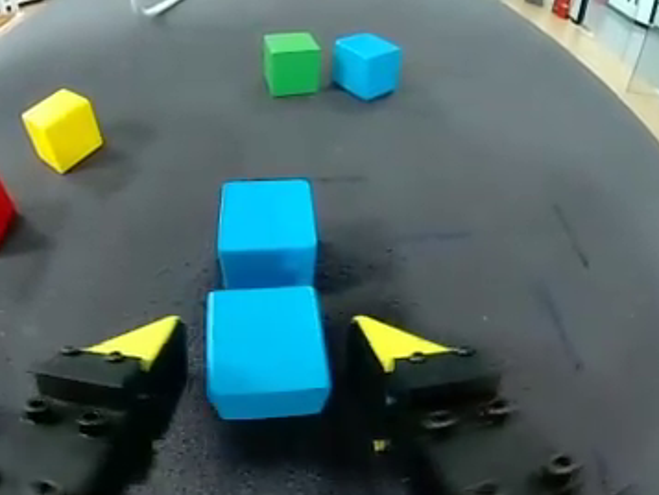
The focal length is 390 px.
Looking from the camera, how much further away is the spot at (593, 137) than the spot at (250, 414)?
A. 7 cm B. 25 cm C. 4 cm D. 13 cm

D. 13 cm

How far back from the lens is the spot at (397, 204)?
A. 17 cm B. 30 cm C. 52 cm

A. 17 cm

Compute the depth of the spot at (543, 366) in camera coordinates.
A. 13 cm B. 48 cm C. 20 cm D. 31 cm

A. 13 cm

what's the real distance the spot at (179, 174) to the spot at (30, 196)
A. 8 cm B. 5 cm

A. 8 cm

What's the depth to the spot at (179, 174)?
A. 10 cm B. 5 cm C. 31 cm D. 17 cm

D. 17 cm

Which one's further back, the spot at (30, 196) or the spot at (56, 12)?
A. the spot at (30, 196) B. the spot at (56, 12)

B. the spot at (56, 12)

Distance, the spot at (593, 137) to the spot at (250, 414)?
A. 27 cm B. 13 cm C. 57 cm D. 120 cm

A. 27 cm

